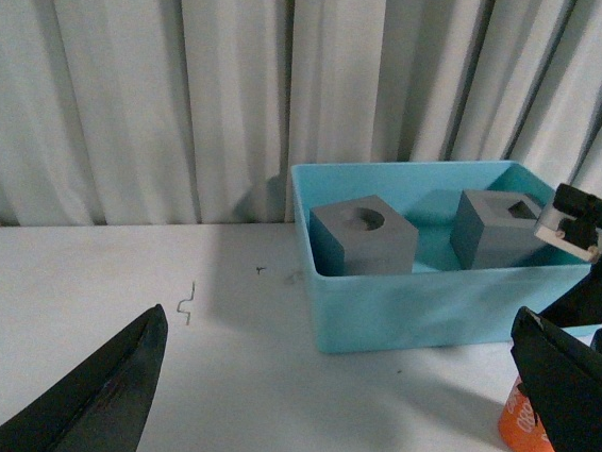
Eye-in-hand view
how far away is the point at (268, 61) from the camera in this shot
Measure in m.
0.496 m
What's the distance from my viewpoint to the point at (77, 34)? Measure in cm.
46.3 cm
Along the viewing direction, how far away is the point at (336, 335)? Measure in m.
0.403 m
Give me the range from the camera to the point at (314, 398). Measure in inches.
14.9 in
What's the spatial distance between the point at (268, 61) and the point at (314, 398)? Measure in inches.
14.6 in
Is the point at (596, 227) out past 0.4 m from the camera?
no
